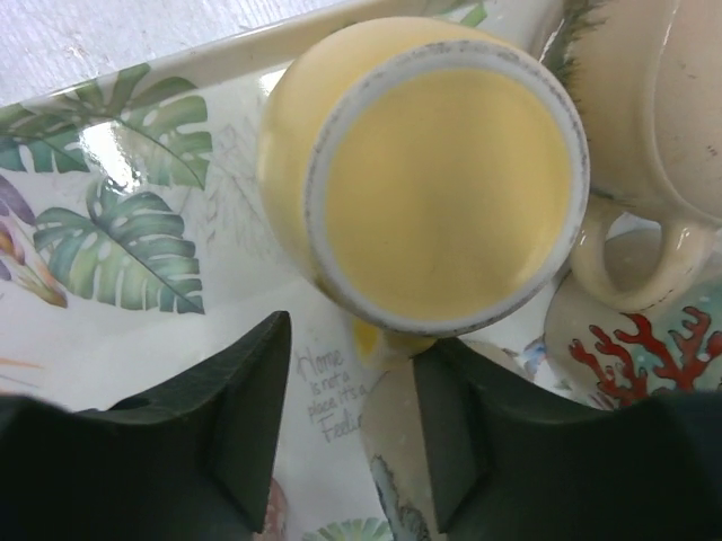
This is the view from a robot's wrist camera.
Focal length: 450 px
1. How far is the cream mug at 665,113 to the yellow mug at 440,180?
7.0 centimeters.
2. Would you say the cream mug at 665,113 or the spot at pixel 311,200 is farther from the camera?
The cream mug at 665,113.
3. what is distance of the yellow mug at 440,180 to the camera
9.0 centimeters.
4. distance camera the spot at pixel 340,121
8.3 centimeters.
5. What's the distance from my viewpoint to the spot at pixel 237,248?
18.4 centimeters.
